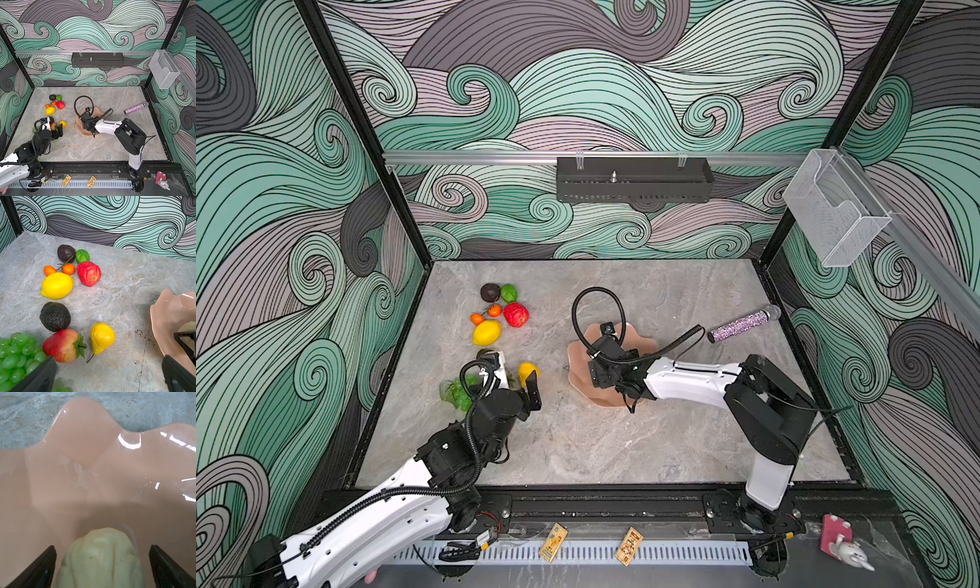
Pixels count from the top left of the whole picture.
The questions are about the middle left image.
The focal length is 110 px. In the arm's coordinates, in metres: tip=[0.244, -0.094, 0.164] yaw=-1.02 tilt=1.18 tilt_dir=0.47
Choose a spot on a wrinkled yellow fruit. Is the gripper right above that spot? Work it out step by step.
Wrinkled yellow fruit: at (102, 337)
Spot straight below the gripper: (93, 381)
Offset right in the image ≈ 0.009 m
Offset up in the image ≈ 0.063 m
Image right, in the arm's axes = (cos(yaw), sin(yaw)) = (cos(-1.02), sin(-1.02)) = (0.523, -0.852)
Image up, in the arm's axes = (-sin(yaw), cos(yaw)) = (0.852, 0.523)
Move = offset right × image right + offset up × image up = 0.009 × (0.523, -0.852) + 0.063 × (0.852, 0.523) = (0.058, 0.025) m
New position = tip + move = (0.244, -0.094) + (0.058, 0.025) = (0.302, -0.069) m
Distance to move = √(0.058² + 0.025²) = 0.063 m
Lined up (within 0.02 m)? 0.063 ≥ 0.02, so no
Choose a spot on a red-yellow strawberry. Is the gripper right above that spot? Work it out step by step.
Red-yellow strawberry: at (61, 345)
Spot straight below the gripper: (93, 381)
Offset right in the image ≈ -0.064 m
Offset up in the image ≈ 0.045 m
Image right, in the arm's axes = (cos(yaw), sin(yaw)) = (cos(-1.02), sin(-1.02)) = (0.523, -0.852)
Image up, in the arm's axes = (-sin(yaw), cos(yaw)) = (0.852, 0.523)
Move = offset right × image right + offset up × image up = -0.064 × (0.523, -0.852) + 0.045 × (0.852, 0.523) = (0.005, 0.078) m
New position = tip + move = (0.244, -0.094) + (0.005, 0.078) = (0.249, -0.016) m
Distance to move = √(0.005² + 0.078²) = 0.078 m
Lined up (within 0.02 m)? 0.078 ≥ 0.02, so no
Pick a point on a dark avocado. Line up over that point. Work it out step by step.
Dark avocado: at (55, 317)
Spot straight below the gripper: (93, 381)
Offset right in the image ≈ -0.089 m
Offset up in the image ≈ 0.094 m
Image right, in the arm's axes = (cos(yaw), sin(yaw)) = (cos(-1.02), sin(-1.02)) = (0.523, -0.852)
Image up, in the arm's axes = (-sin(yaw), cos(yaw)) = (0.852, 0.523)
Move = offset right × image right + offset up × image up = -0.089 × (0.523, -0.852) + 0.094 × (0.852, 0.523) = (0.034, 0.125) m
New position = tip + move = (0.244, -0.094) + (0.034, 0.125) = (0.278, 0.031) m
Distance to move = √(0.034² + 0.125²) = 0.130 m
Lined up before the move (within 0.02 m)? 0.130 ≥ 0.02, so no
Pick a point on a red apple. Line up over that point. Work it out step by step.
Red apple: at (89, 273)
Spot straight below the gripper: (93, 381)
Offset right in the image ≈ -0.036 m
Offset up in the image ≈ 0.234 m
Image right, in the arm's axes = (cos(yaw), sin(yaw)) = (cos(-1.02), sin(-1.02)) = (0.523, -0.852)
Image up, in the arm's axes = (-sin(yaw), cos(yaw)) = (0.852, 0.523)
Move = offset right × image right + offset up × image up = -0.036 × (0.523, -0.852) + 0.234 × (0.852, 0.523) = (0.181, 0.153) m
New position = tip + move = (0.244, -0.094) + (0.181, 0.153) = (0.425, 0.059) m
Distance to move = √(0.181² + 0.153²) = 0.237 m
Lined up before the move (within 0.02 m)? 0.237 ≥ 0.02, so no
